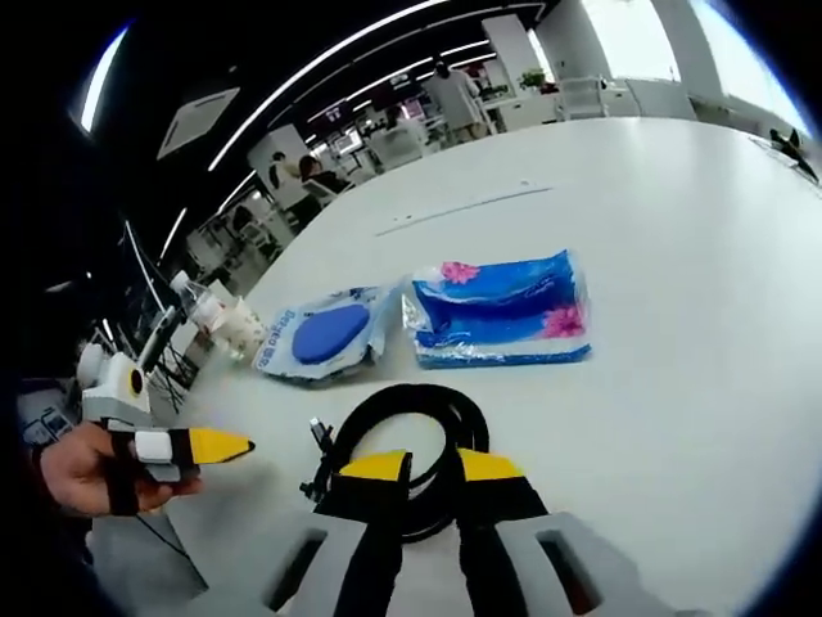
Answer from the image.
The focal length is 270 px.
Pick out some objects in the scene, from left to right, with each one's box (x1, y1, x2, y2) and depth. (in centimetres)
- clear plastic bottle: [171, 271, 265, 360]; 29.1 cm
- white office chair: [240, 221, 271, 249]; 364.6 cm
- blue tissue pack: [254, 287, 398, 384]; 26.3 cm
- coiled black cable: [301, 384, 489, 544]; 12.0 cm
- white office chair: [303, 179, 338, 208]; 241.7 cm
- white office chair: [369, 126, 425, 171]; 222.6 cm
- blue tissue pack: [402, 251, 591, 369]; 18.0 cm

